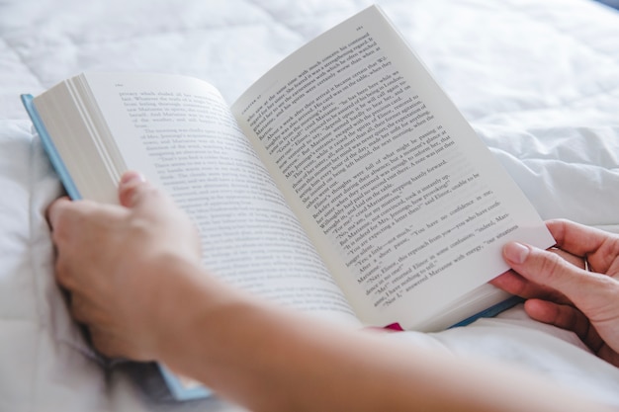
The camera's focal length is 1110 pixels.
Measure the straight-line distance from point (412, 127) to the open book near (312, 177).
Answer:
59 millimeters
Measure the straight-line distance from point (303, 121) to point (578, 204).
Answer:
163 millimeters
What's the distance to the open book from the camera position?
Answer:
575 millimeters
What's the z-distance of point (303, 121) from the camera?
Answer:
589 millimeters
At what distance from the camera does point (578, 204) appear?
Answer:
620 millimeters
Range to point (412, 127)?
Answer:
582 millimeters
